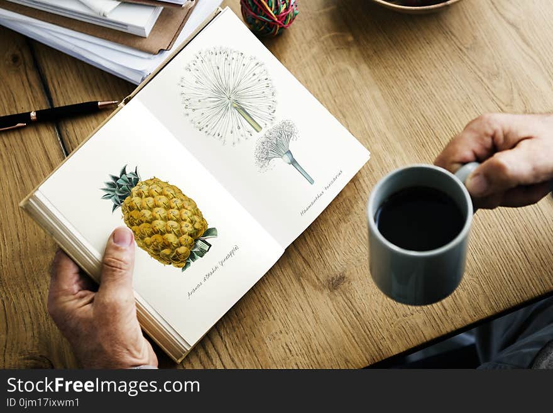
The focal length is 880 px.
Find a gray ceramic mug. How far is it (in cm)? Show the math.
Location: (420, 265)
Opposite edges: (410, 304), (431, 166)
Apparent size = √((431 − 410)² + (304 − 166)²) = 140 px
Physical size ≈ 11.3 cm
Distance = focal length × physical size / apparent size = 880 × 11.3 / 140 = 71.0 cm
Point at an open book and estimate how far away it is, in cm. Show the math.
Location: (200, 179)
Opposite edges: (97, 277), (295, 81)
Apparent size = √((295 − 97)² + (277 − 81)²) = 279 px
Physical size ≈ 27.2 cm
Distance = focal length × physical size / apparent size = 880 × 27.2 / 279 = 85.8 cm
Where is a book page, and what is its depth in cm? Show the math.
Location: (163, 219)
Opposite edges: (86, 142), (239, 298)
Apparent size = √((239 − 86)² + (298 − 142)²) = 219 px
Physical size ≈ 20.9 cm
Distance = focal length × physical size / apparent size = 880 × 20.9 / 219 = 84.0 cm
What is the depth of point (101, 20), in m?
0.909
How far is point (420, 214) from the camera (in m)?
0.735
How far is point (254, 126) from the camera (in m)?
0.888
